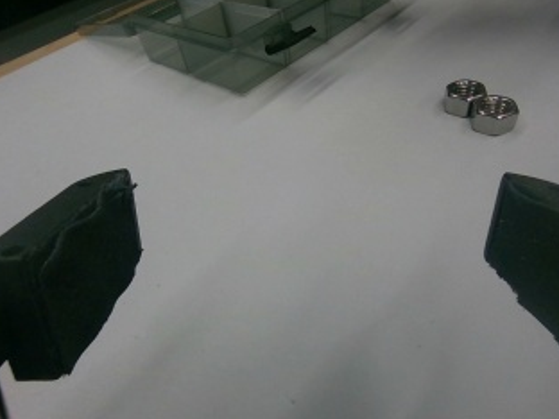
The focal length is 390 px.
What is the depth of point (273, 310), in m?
0.154
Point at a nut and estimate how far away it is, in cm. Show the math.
Position in the image: (464, 92)
Edge pixels: (447, 95), (477, 100)
Apparent size = sqrt((477 - 447)^2 + (100 - 95)^2) = 30 px
Physical size ≈ 1.6 cm
Distance from the camera = focal length * physical size / apparent size = 390 * 1.6 / 30 = 20.8 cm
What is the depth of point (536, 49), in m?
0.268
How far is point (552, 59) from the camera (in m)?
0.255
